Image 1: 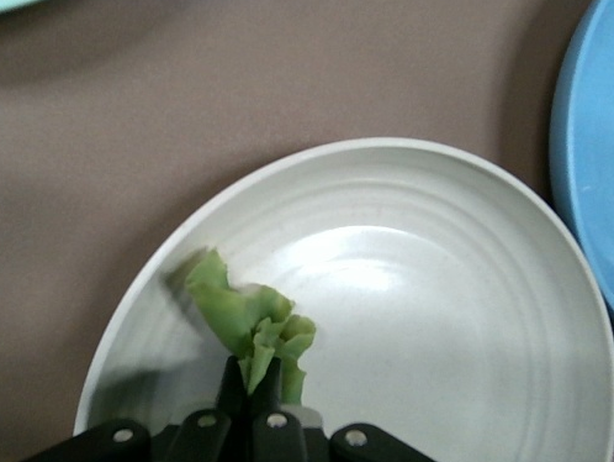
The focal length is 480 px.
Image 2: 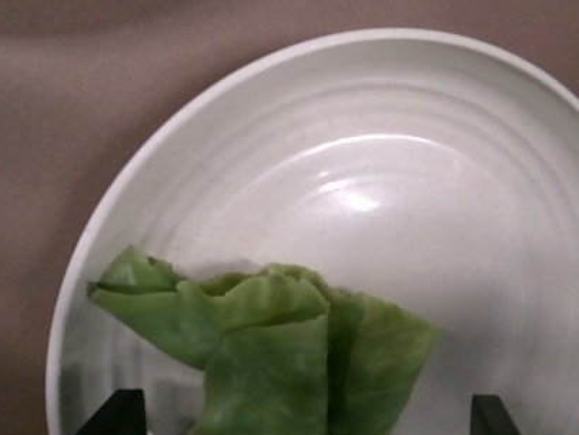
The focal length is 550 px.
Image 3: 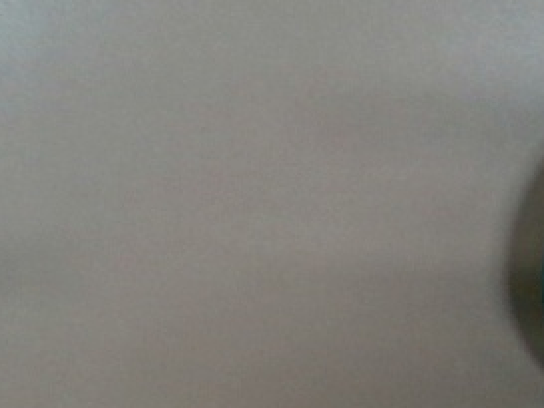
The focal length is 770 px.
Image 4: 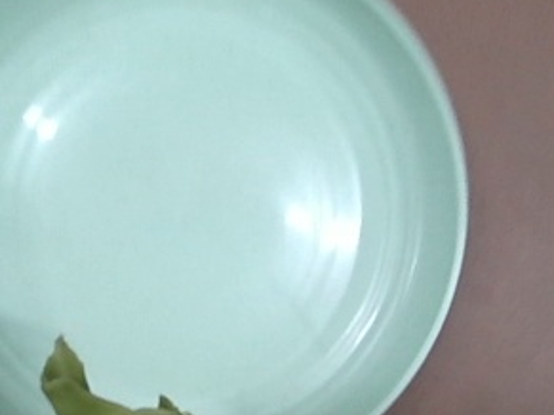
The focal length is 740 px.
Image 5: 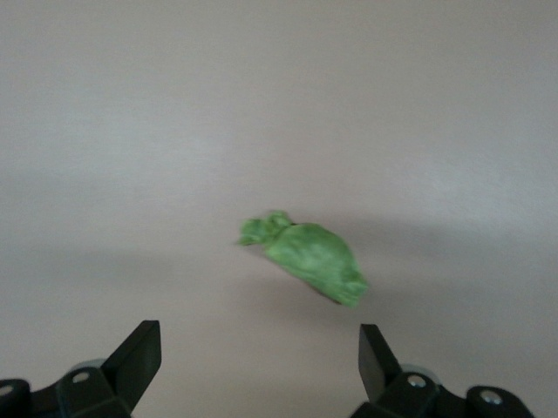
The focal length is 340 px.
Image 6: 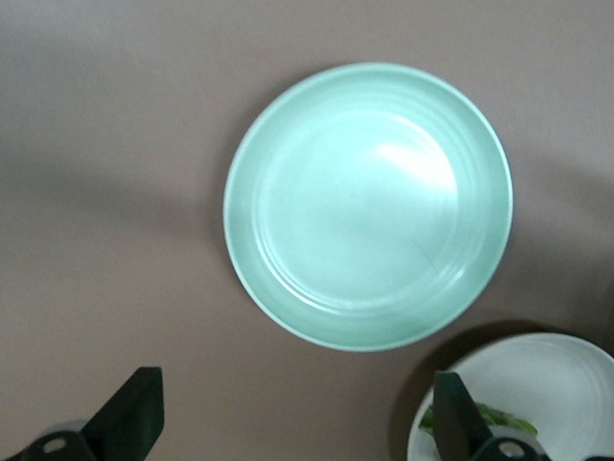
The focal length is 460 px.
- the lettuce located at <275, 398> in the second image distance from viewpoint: 144mm
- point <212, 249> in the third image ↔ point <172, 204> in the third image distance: 34mm
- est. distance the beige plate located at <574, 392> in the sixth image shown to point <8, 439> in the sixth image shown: 451mm
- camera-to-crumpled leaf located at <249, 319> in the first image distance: 141mm
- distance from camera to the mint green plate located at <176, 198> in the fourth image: 268mm
